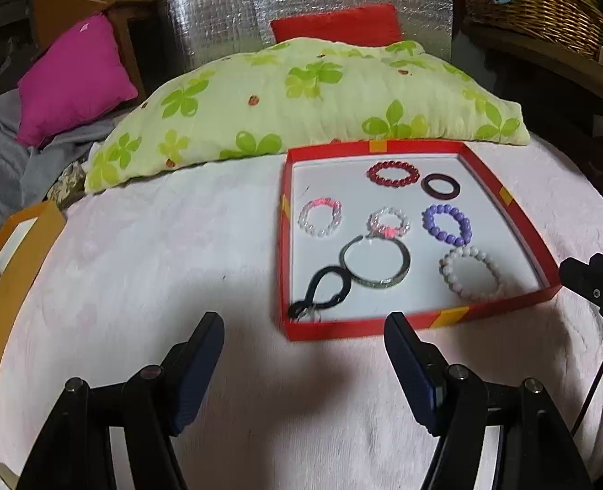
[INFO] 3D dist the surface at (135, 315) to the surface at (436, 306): 28.3 cm
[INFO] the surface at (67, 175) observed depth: 43.3 cm
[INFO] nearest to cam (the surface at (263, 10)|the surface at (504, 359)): The surface at (504, 359)
